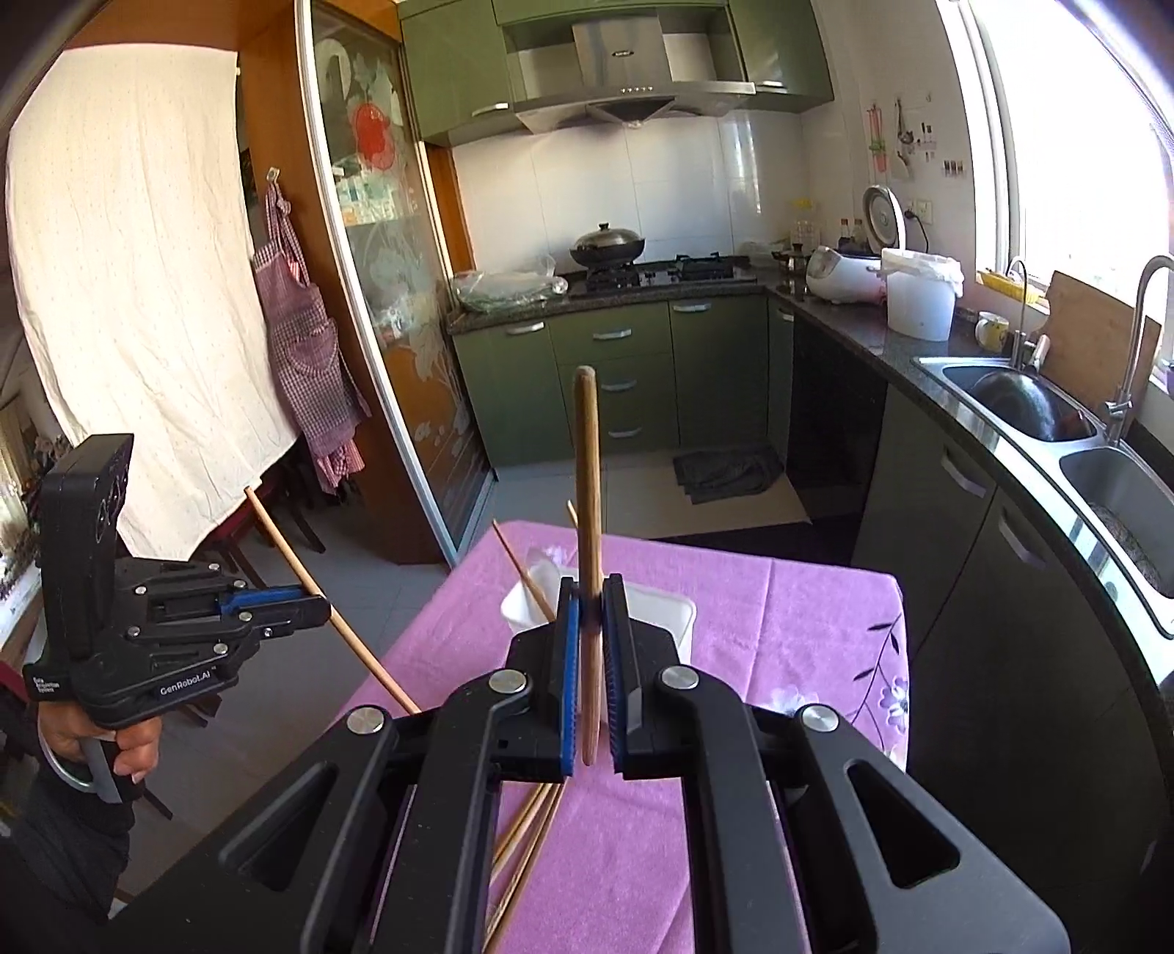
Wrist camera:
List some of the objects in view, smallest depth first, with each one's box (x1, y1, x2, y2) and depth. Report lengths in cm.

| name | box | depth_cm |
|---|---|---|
| white plastic container | [500, 558, 697, 663] | 32.5 |
| white plastic container | [881, 249, 963, 341] | 82.4 |
| white rice cooker | [806, 186, 905, 304] | 113.5 |
| checkered apron | [253, 183, 370, 492] | 115.3 |
| dark floor mat | [663, 513, 861, 566] | 131.3 |
| black wok with lid | [570, 222, 645, 270] | 163.2 |
| black gas stove | [568, 253, 757, 299] | 170.8 |
| dark floor mat | [673, 445, 783, 504] | 190.5 |

